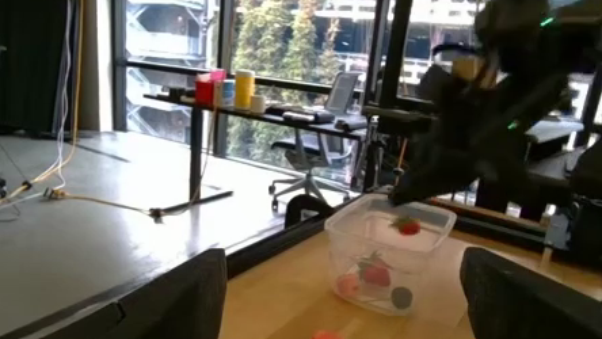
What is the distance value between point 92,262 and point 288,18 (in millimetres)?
2353

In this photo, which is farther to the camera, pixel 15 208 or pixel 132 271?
pixel 15 208

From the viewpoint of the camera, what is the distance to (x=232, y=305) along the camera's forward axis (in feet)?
1.424

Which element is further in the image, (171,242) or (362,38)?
(362,38)

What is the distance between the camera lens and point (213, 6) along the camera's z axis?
151.87 inches

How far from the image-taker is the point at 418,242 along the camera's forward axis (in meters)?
0.567

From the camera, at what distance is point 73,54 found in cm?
405.5

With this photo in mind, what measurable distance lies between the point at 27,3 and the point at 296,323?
14.512ft

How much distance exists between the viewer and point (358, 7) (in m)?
3.274

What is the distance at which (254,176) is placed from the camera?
3.707 meters

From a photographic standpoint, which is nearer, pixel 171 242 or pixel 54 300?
pixel 54 300

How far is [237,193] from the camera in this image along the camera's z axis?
131.58 inches

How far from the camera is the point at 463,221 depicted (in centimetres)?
74.3

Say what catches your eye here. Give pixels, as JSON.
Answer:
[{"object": "clear tupperware tub", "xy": [372, 224]}]

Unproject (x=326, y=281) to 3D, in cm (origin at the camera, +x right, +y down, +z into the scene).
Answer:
(2.9, 13.1, 50.5)

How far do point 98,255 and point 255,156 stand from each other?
185.4 centimetres

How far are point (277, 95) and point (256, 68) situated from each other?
294 mm

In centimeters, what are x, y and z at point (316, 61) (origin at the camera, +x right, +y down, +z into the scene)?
(12.2, -83.4, 347.3)
